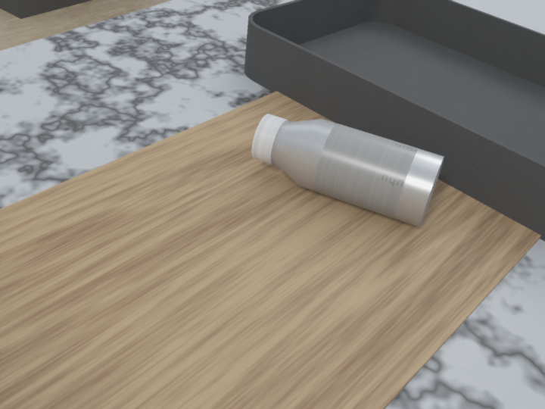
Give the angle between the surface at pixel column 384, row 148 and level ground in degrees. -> 10
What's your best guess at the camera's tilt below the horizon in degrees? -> 38
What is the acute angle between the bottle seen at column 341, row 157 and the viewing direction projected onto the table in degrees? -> 71
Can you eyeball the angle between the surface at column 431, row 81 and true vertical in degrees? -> 90
